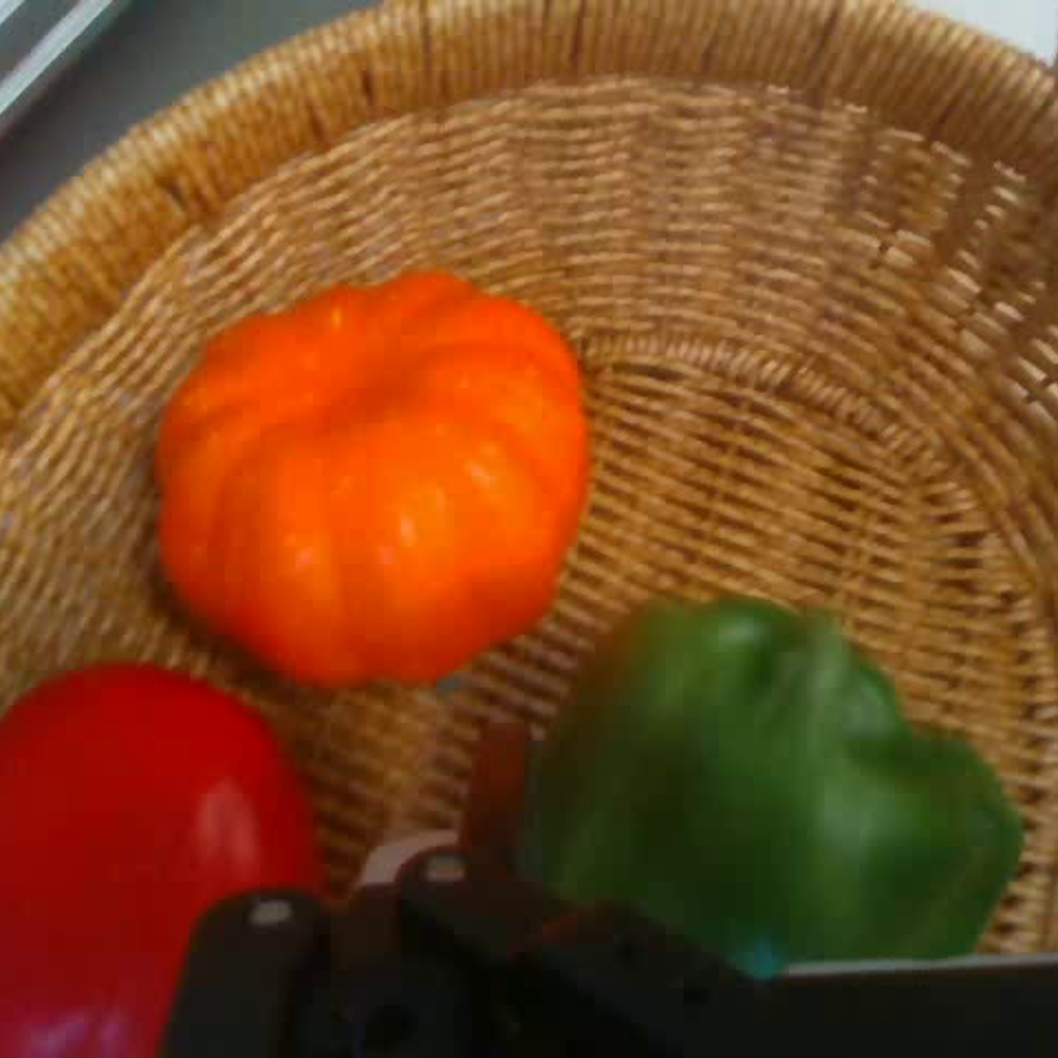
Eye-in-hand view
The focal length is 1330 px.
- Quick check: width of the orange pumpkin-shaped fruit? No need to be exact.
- 0.07 m
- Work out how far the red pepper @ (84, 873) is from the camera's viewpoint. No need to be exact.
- 0.20 m
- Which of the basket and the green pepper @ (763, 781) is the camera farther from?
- the basket
